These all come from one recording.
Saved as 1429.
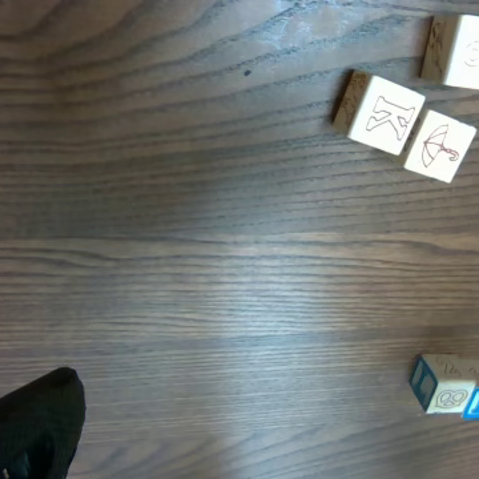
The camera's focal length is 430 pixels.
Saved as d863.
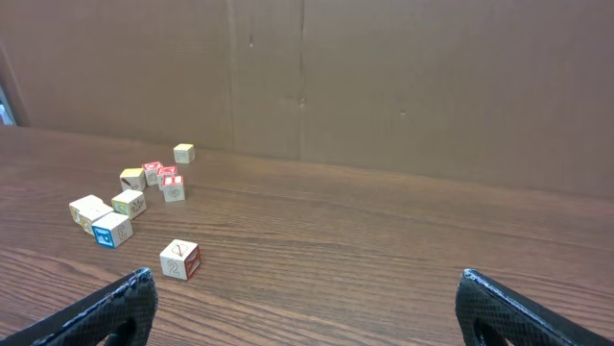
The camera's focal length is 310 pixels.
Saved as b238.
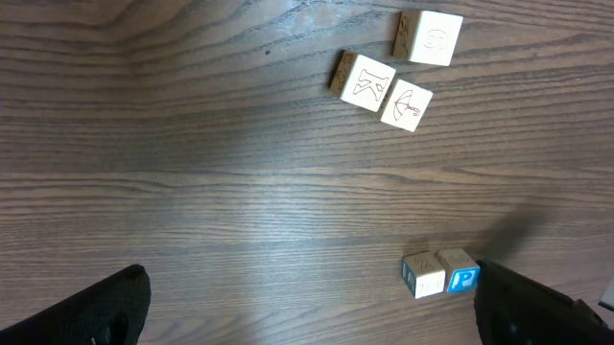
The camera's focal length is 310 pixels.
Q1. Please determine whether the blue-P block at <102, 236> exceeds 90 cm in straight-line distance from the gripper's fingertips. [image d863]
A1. No

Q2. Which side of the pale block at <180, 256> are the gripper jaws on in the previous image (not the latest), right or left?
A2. Right

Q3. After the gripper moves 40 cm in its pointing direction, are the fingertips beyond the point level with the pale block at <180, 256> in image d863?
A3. Yes

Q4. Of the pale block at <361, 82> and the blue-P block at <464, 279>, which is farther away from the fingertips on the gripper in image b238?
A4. The blue-P block

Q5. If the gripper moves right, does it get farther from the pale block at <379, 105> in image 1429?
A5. No

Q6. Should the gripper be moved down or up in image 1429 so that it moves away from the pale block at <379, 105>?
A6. Down

